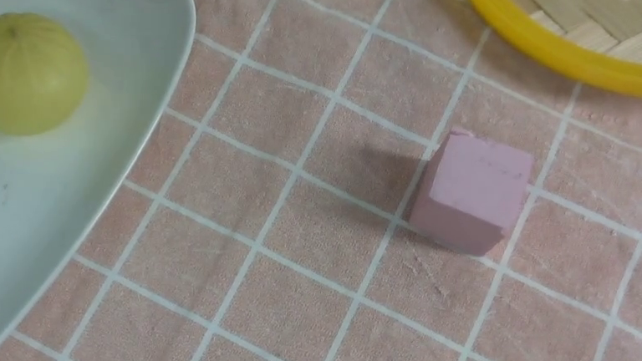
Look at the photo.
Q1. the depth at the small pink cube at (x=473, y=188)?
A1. I'd estimate 0.299m.

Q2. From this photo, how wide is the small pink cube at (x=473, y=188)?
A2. Around 0.039m across.

